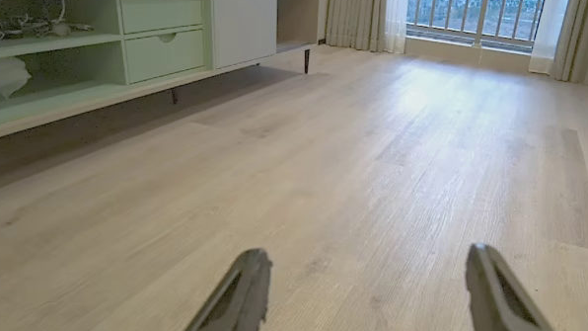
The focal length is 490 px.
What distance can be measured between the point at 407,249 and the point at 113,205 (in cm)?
74.2

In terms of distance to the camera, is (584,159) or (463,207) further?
(584,159)

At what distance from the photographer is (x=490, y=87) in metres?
2.876

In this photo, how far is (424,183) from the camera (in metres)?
1.497

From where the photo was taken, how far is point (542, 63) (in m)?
3.395

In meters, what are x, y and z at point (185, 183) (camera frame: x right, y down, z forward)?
(-0.300, 0.053, 1.439)

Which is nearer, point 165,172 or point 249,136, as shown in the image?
point 165,172

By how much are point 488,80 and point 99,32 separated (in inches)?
92.71

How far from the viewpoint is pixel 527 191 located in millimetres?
1472

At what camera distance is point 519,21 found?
348.7 centimetres

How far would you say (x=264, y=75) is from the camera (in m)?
2.749

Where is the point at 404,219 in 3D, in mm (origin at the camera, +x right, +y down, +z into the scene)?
(292, 144, 1263)

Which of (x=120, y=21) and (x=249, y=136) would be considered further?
(x=249, y=136)

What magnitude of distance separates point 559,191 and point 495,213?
1.102ft

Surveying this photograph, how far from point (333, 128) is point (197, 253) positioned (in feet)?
3.262

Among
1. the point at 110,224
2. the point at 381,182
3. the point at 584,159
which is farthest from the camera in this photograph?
the point at 584,159

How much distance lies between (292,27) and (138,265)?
1.824m

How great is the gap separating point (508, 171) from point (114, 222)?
1.226 meters

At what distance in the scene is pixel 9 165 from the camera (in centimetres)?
151.2

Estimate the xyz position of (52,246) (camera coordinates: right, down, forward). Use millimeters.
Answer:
(-510, 175, 1116)

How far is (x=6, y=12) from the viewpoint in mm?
1443

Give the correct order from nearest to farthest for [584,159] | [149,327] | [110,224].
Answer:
[149,327], [110,224], [584,159]

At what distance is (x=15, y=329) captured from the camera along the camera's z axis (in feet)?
2.876
